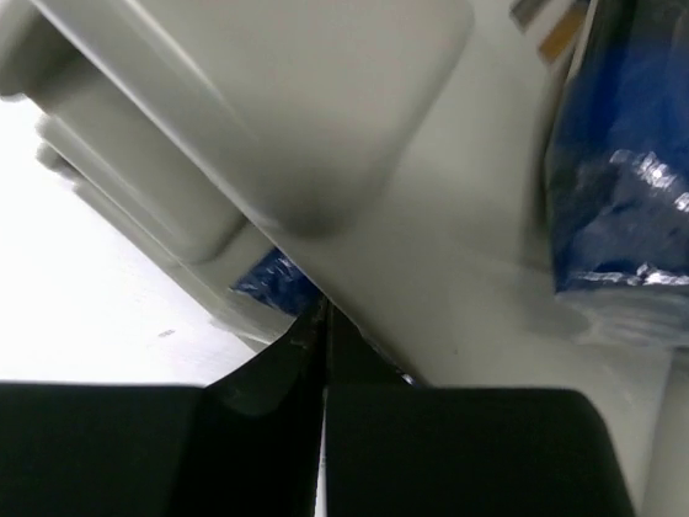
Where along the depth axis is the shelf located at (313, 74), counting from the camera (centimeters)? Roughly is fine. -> It's roughly 8 centimeters from the lens.
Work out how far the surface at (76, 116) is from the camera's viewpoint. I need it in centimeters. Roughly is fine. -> The depth is 14 centimeters.
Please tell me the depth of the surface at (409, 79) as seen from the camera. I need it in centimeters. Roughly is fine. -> Depth: 8 centimeters.
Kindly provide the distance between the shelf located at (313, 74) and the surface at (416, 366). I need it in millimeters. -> About 56 millimeters.
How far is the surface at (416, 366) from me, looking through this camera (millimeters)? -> 94 millimeters from the camera.
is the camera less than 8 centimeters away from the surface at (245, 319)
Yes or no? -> no
